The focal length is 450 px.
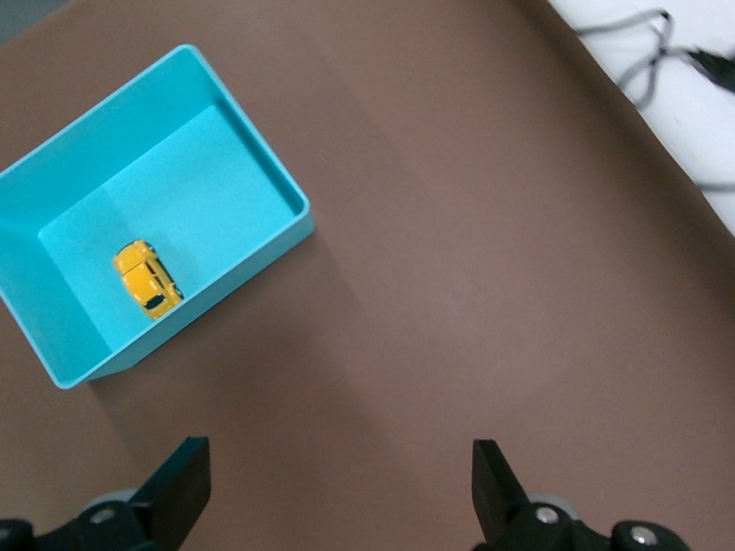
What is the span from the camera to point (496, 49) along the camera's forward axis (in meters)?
0.568

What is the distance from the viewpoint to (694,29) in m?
0.478

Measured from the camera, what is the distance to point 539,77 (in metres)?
0.561

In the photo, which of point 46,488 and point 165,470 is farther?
point 46,488

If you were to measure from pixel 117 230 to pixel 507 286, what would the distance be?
1.634ft

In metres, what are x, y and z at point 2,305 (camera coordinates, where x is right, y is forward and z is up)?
(-0.477, 0.572, -0.033)

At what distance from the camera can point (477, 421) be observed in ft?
1.716

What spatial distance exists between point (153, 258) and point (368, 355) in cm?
29.1

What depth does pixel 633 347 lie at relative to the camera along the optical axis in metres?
0.521

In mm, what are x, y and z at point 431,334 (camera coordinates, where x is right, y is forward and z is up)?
(72, 537, -65)

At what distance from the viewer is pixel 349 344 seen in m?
0.541

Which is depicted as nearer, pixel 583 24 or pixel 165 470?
pixel 165 470

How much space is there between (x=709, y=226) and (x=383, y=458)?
0.479 metres

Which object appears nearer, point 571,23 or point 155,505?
point 155,505

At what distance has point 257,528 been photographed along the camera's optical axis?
52.5cm

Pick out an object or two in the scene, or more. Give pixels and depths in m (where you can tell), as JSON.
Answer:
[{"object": "bin", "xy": [265, 150]}, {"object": "car", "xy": [145, 279], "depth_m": 0.525}]

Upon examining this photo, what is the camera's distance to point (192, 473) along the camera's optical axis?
13.6 cm

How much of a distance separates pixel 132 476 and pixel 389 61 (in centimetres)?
61.4
